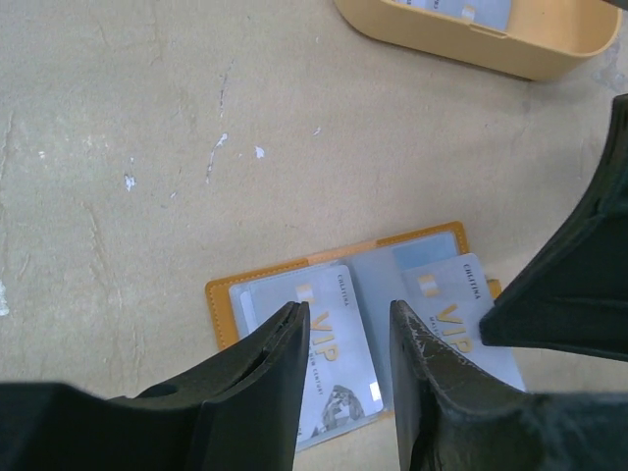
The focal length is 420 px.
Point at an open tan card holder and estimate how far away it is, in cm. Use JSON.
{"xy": [218, 294], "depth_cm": 22.9}
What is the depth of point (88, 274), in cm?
21.7
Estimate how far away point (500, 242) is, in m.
0.282
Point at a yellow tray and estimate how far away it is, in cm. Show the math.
Position in the image: (497, 54)
Edge pixels: (378, 40), (613, 40)
Size in the image = 613 - 378 = 235 px
Actual size ≈ 15.0 cm
Depth = focal length × actual size / size in the image = 420 × 15.0 / 235 = 26.8 cm
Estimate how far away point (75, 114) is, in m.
0.222
